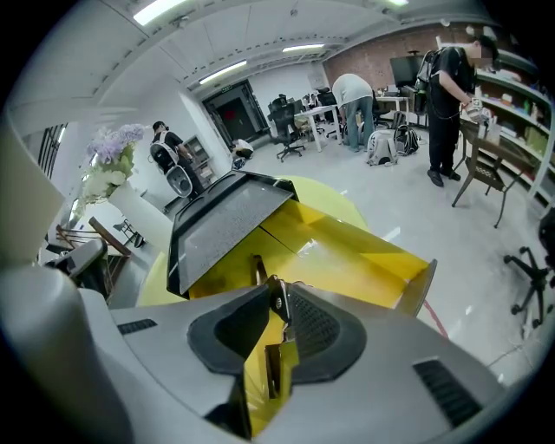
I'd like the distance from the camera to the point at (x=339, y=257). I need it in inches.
6 in.

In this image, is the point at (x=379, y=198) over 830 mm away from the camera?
Yep.

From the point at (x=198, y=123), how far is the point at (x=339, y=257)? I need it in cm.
371 cm.

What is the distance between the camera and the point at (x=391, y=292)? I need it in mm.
103 mm.

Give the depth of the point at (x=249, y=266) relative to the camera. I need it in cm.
19 cm.

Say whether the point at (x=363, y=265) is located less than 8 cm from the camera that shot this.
Nope.

